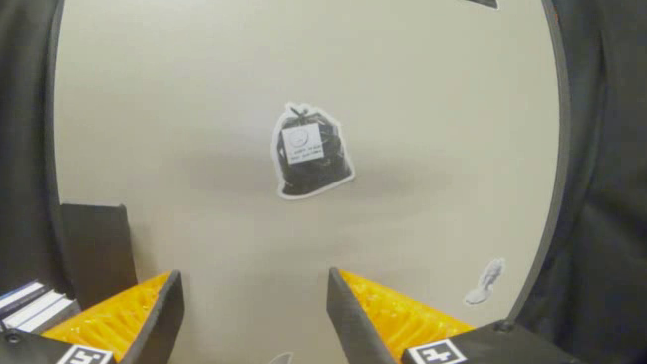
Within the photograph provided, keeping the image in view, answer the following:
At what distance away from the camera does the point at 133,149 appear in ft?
0.515

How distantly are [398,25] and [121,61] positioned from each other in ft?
0.557

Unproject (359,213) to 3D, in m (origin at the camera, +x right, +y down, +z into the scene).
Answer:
(0.022, 0.022, 0.194)

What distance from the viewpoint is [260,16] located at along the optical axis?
0.160m

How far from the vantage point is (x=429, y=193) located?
0.666 ft

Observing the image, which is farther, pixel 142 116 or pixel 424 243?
pixel 424 243

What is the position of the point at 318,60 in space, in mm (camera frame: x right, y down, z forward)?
(-1, -78, 173)

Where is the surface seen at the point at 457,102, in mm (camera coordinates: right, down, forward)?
(90, -57, 198)

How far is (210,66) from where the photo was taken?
0.522 ft

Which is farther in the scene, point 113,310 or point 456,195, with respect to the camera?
point 456,195

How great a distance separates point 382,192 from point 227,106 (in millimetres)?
106

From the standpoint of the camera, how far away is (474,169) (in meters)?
0.209

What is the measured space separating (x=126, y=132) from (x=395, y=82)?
0.526ft

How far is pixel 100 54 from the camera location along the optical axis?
5.54 inches

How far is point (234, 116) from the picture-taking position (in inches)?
6.59

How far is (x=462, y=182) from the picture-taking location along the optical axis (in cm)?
20.8

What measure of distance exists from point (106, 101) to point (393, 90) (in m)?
0.168

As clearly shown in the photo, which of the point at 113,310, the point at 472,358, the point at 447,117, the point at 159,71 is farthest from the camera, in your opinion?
the point at 447,117

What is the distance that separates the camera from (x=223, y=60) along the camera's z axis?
16.0 centimetres

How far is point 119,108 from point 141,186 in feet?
0.174

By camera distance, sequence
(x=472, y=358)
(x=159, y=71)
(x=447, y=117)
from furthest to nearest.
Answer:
1. (x=447, y=117)
2. (x=159, y=71)
3. (x=472, y=358)

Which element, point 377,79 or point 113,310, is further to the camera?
point 377,79
